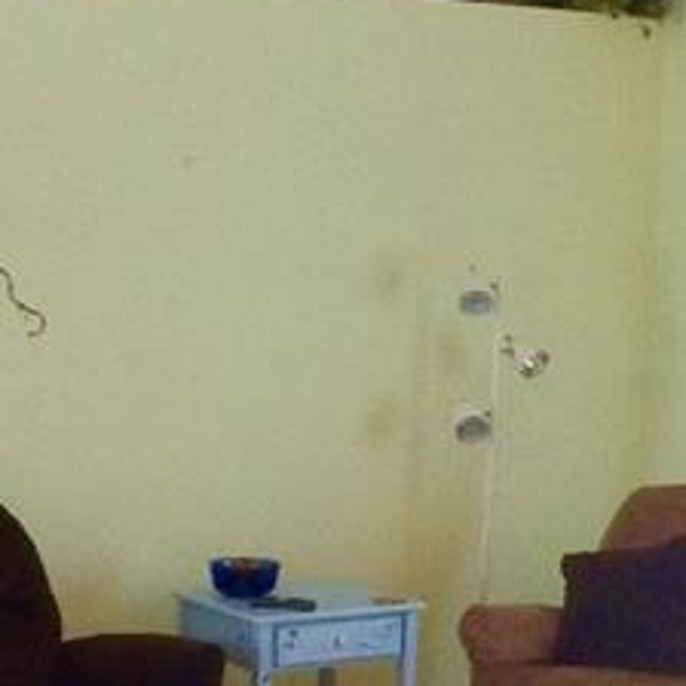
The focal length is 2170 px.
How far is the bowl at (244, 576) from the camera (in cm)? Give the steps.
Endpoints: (208, 575), (281, 577)
Real size ≈ 22.9 cm
Apparent size = √((281 - 208)² + (577 - 575)²) = 73 px
Depth = focal length · real size / apparent size = 2170 · 22.9 / 73 = 680.7 cm
